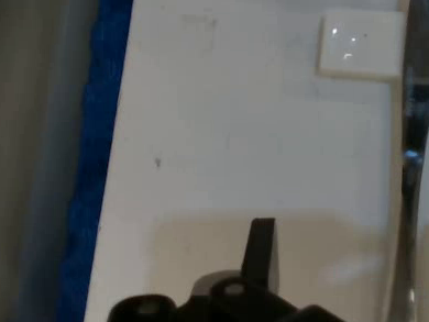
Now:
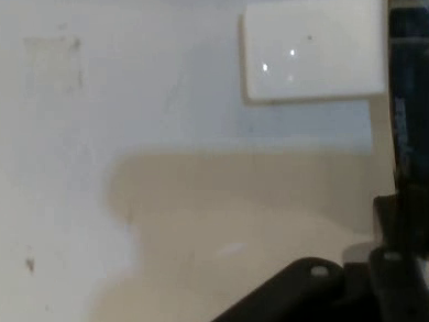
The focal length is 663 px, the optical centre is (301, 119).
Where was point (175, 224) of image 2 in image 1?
[256, 148]
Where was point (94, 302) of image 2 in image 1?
[195, 192]
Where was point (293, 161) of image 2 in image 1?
[341, 117]
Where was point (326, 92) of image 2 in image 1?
[369, 71]
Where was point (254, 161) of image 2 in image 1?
[315, 113]
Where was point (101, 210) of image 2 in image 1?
[210, 132]
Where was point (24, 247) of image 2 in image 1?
[156, 149]
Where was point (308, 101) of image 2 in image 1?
[357, 78]
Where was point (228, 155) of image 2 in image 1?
[299, 107]
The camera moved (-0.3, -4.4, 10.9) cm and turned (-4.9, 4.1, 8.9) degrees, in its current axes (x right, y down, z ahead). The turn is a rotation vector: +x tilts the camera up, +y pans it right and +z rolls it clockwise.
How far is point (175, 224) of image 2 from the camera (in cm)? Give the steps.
Same point in image 1: (256, 148)
Lens distortion: small
With the camera's turn undone = (256, 148) rotated by (4.9, -4.1, -8.9) degrees = (209, 102)
Parallax in y = 102 − 224 = -122 px
Pixels from centre = 102 − 119 = -17 px
Depth = (focal length × move down − pixels from centre × move ahead) ÷ parallax = (663 × (-4.4) − (-17) × 10.9) ÷ (-122) = (-2917.2 − (-185.3)) ÷ (-122) = -2731.9 ÷ (-122) = 22.4 cm
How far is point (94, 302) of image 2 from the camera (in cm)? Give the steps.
Same point in image 1: (195, 192)
Lens distortion: small
With the camera's turn undone = (195, 192) rotated by (4.9, -4.1, -8.9) degrees = (155, 155)
Parallax in y = 155 − 302 = -147 px
Pixels from centre = 155 − 119 = 36 px
Depth = (focal length × move down − pixels from centre × move ahead) ÷ parallax = (663 × (-4.4) − 36 × 10.9) ÷ (-147) = (-2917.2 − 392.4) ÷ (-147) = -3309.6 ÷ (-147) = 22.5 cm
